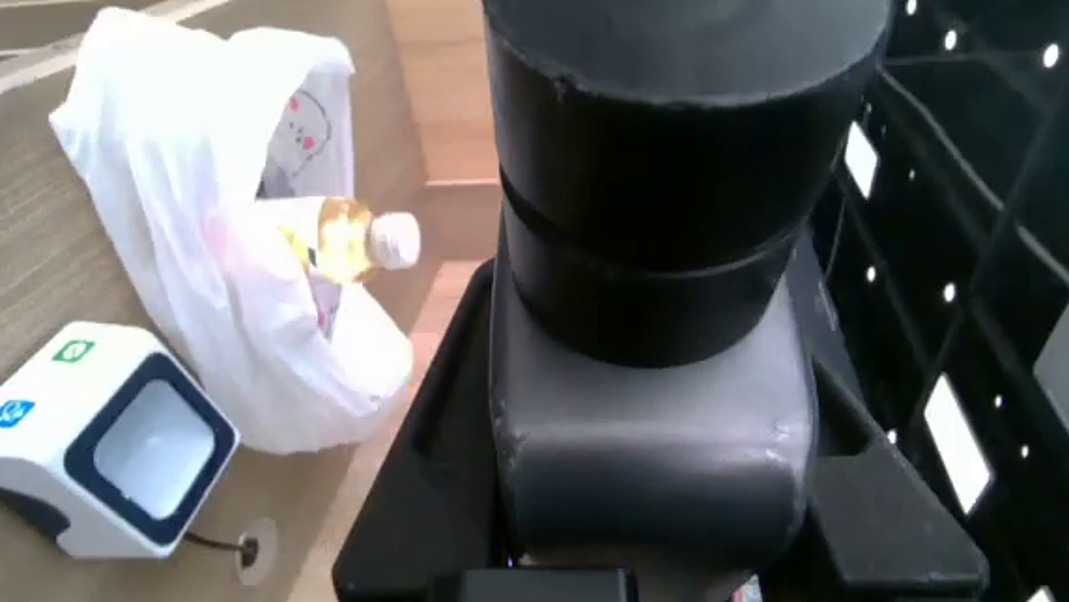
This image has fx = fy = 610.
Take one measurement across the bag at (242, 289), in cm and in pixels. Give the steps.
Real size: about 30.1 cm
Endpoints: (188, 28), (276, 451)
Size in pixels = sqrt((276 - 188)^2 + (451 - 28)^2) = 432 px
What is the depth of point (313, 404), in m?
0.431
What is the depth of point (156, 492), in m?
0.350
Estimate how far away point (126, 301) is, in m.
0.401
